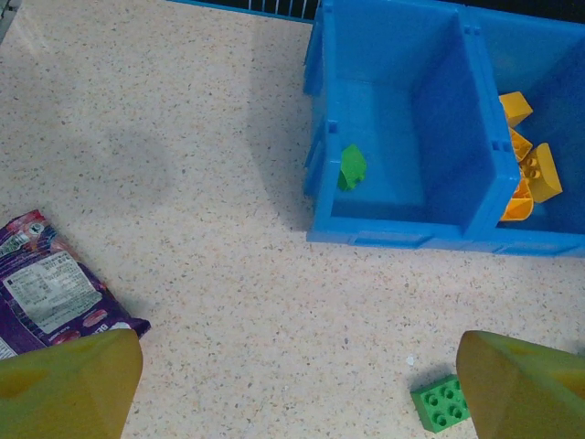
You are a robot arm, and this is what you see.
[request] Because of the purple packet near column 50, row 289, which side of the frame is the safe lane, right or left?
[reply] Right
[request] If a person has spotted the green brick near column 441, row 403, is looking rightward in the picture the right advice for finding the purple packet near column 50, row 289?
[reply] No
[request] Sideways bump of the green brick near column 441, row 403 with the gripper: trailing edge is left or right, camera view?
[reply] Left
